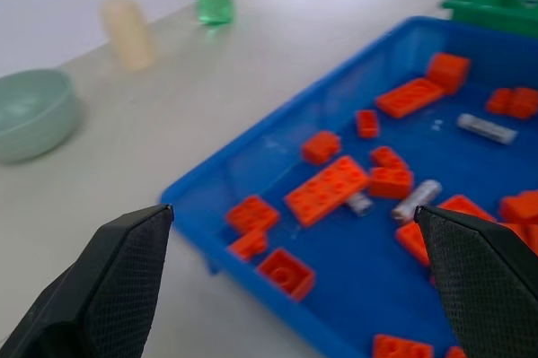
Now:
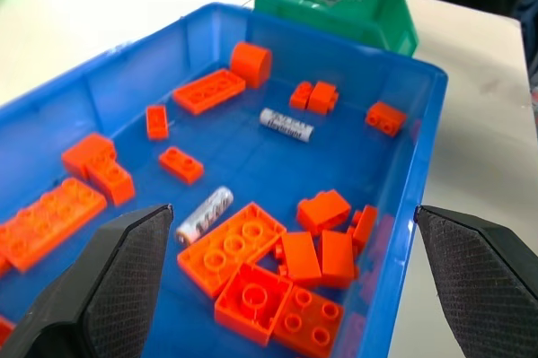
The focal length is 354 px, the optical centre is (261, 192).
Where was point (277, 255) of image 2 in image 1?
hidden
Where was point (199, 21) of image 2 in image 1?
[402, 36]
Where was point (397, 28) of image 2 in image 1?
out of view
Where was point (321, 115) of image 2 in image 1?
[522, 119]
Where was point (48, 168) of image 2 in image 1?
[291, 156]
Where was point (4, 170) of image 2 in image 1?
[270, 155]
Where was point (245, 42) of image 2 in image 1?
[443, 52]
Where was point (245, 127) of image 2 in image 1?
[445, 130]
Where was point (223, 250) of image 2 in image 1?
hidden
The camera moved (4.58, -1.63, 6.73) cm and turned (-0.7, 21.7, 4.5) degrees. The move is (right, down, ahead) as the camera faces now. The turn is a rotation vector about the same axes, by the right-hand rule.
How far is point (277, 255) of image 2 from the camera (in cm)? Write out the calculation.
In image 1: hidden, so can't triangulate
Depth by eye: about 20.1 cm
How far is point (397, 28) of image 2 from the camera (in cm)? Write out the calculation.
In image 1: out of view, so can't triangulate
Depth by eye: about 38.7 cm
